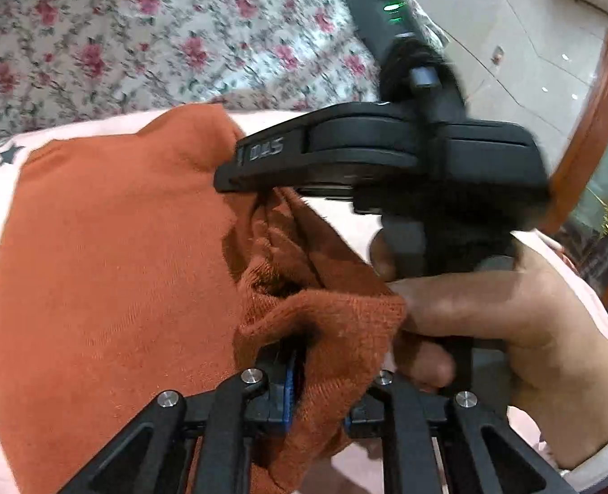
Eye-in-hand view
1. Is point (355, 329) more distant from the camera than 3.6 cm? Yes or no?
yes
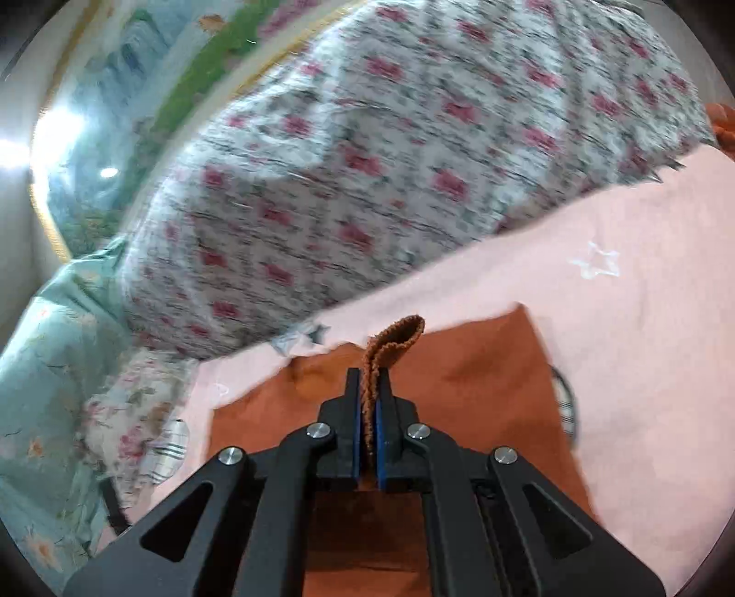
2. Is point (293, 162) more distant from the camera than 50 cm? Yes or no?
no
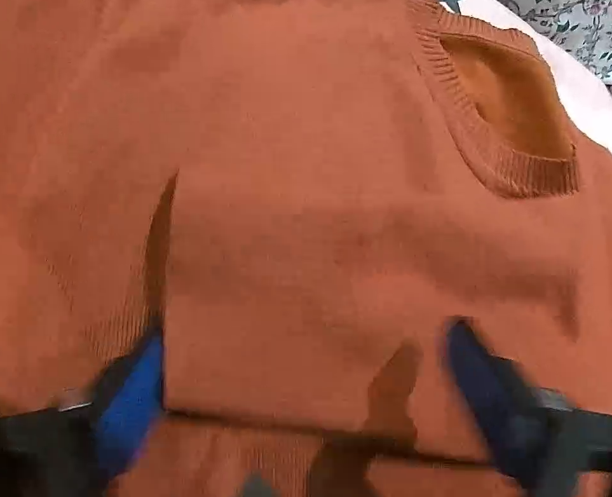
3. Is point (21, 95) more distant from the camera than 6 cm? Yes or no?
yes
